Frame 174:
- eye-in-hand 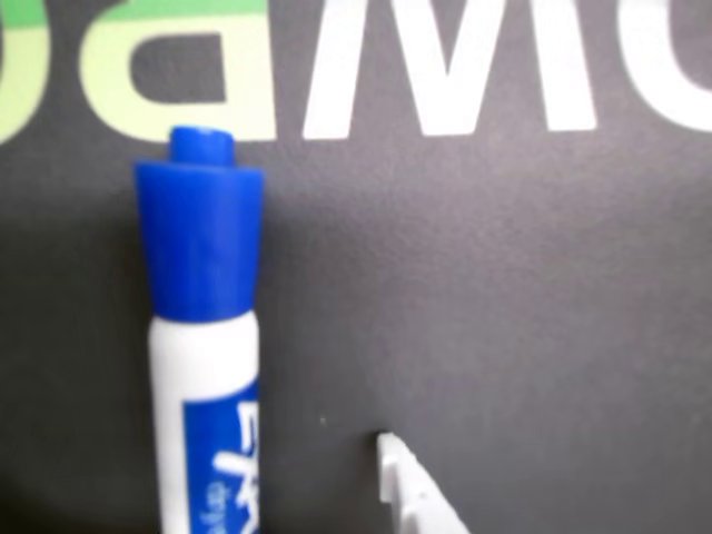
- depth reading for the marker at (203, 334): 59 mm
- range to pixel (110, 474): 86 mm
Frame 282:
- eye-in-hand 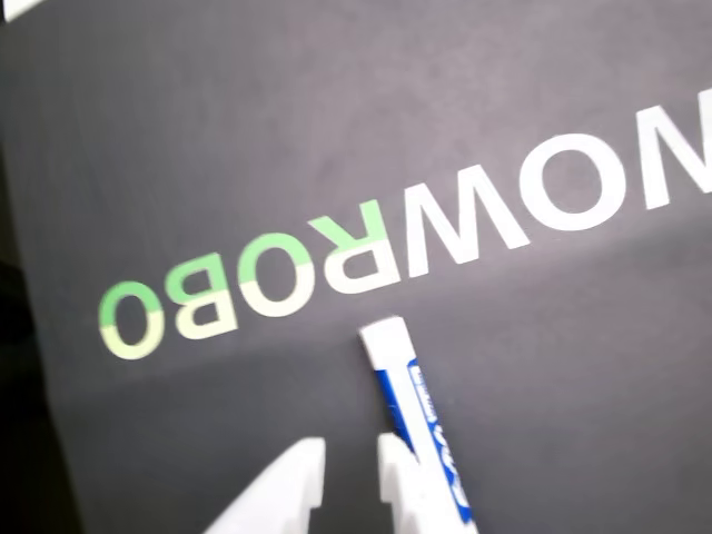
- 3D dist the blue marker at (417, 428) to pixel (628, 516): 92 mm
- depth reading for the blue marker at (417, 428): 157 mm
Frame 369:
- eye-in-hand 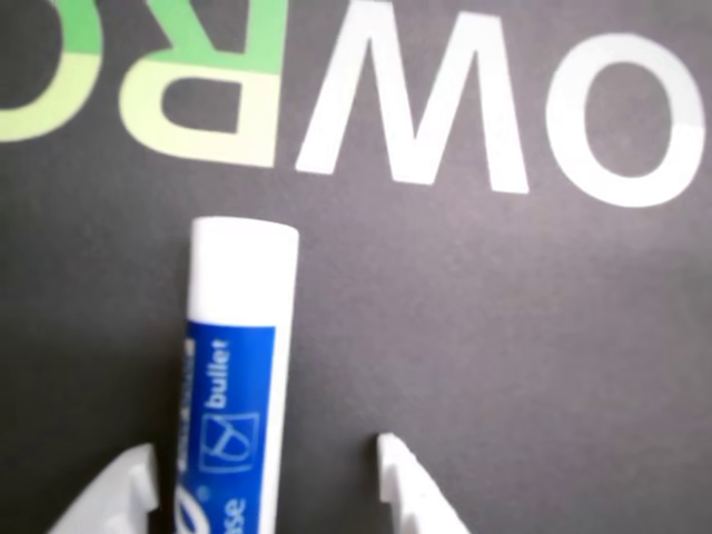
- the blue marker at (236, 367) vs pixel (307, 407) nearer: the blue marker at (236, 367)
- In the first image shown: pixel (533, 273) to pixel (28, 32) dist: 102 mm
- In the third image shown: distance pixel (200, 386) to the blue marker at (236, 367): 7 mm
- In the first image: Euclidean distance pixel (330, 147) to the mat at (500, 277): 41 mm
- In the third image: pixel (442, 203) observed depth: 86 mm
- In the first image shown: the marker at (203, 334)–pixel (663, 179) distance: 86 mm
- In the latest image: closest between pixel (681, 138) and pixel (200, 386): pixel (200, 386)
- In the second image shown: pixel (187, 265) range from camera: 200 mm
